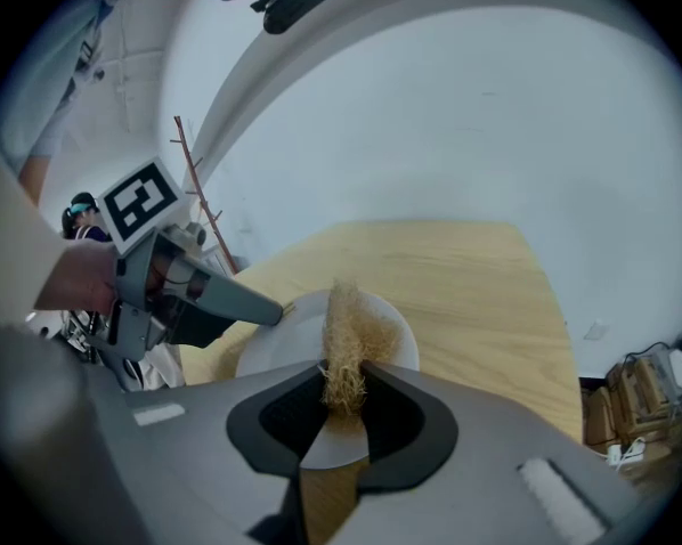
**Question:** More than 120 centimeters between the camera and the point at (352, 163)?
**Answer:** no

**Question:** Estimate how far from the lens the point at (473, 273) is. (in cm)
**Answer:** 19.7 centimeters

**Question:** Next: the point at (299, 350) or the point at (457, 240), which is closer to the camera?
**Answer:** the point at (299, 350)

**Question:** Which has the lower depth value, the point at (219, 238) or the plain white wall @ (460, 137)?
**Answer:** the plain white wall @ (460, 137)

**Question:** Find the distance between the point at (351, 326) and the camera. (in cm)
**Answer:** 10.7 centimeters

